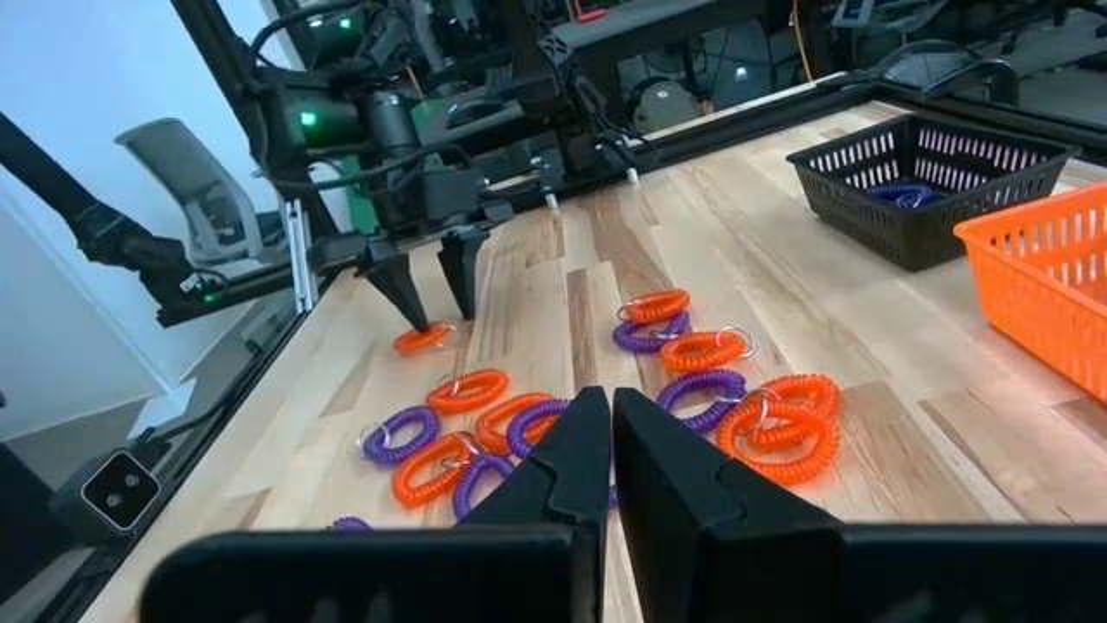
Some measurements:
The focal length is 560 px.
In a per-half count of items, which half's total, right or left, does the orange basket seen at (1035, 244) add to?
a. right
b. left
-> a
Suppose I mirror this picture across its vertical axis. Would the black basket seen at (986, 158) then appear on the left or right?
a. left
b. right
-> a
